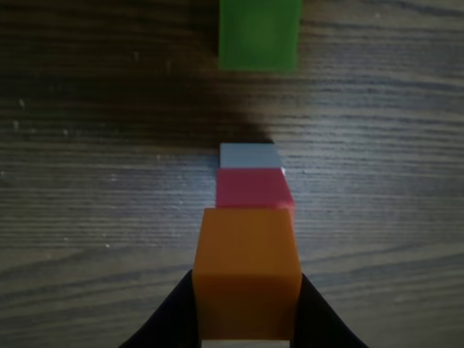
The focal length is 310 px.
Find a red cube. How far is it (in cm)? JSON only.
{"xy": [250, 188], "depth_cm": 11.1}
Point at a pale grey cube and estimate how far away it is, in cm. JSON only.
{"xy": [250, 156], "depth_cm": 13.5}
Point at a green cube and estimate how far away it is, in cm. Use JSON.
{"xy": [260, 34], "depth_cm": 10.3}
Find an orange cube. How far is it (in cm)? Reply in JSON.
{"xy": [246, 266], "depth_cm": 8.1}
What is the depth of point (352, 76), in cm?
13.6
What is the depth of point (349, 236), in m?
0.17
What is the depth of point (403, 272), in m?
0.19
